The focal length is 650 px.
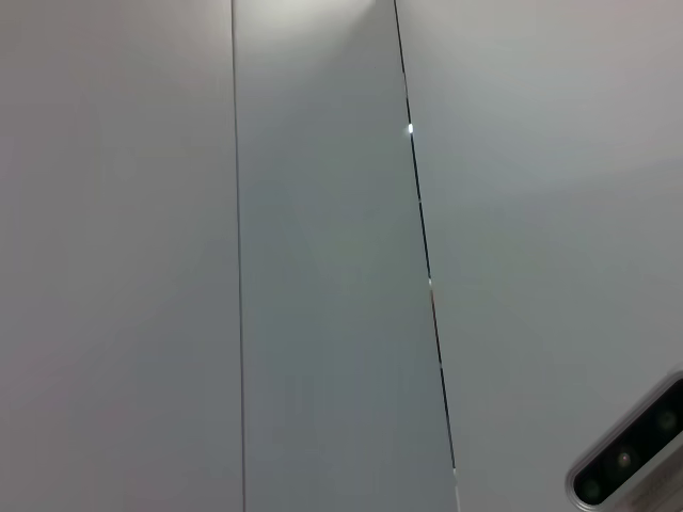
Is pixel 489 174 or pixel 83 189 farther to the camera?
pixel 489 174

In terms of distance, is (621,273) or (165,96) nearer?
(165,96)

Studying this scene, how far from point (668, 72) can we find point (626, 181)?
0.143 m

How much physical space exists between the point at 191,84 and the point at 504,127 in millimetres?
499

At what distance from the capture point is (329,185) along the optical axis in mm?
736

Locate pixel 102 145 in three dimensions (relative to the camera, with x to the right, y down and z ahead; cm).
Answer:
(-16.2, -7.9, 45.8)

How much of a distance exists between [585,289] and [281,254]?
0.411m

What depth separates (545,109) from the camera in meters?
0.878

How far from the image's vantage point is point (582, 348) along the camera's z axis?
80.4 centimetres

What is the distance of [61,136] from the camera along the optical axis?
0.429m

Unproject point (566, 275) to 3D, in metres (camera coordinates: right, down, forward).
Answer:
(0.293, 0.021, 0.827)

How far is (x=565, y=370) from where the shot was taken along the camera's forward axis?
810 mm

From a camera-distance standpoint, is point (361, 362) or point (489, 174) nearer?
point (361, 362)

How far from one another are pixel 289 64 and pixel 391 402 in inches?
15.66

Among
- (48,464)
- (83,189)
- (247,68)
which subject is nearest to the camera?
(48,464)

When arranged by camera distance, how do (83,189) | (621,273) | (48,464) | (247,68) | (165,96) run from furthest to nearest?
1. (621,273)
2. (247,68)
3. (165,96)
4. (83,189)
5. (48,464)

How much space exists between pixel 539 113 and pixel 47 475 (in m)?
0.746

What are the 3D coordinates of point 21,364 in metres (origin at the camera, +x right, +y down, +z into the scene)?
(-0.175, 0.059, 0.369)

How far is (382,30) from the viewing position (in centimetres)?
99.0

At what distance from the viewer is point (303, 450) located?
22.81 inches

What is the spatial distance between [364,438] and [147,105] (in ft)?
1.282

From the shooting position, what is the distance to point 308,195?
69.3 cm

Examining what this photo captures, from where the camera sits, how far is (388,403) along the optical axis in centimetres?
74.0
